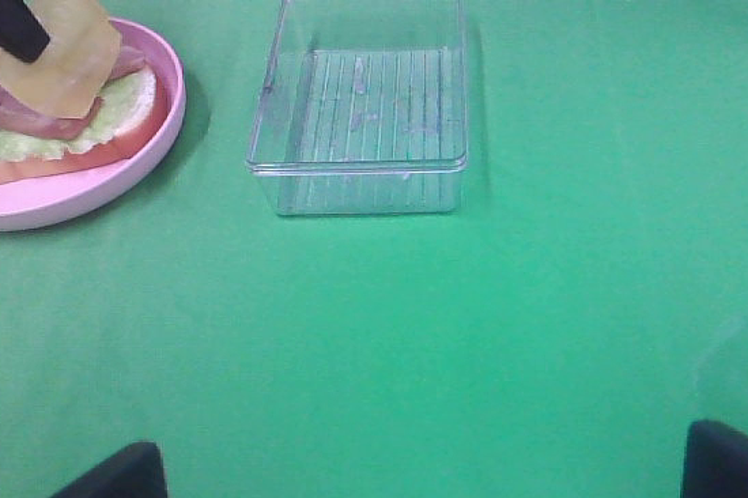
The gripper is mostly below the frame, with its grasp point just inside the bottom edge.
Right now, the pink plate at (44,200) is 41.9 centimeters from the gripper tips.
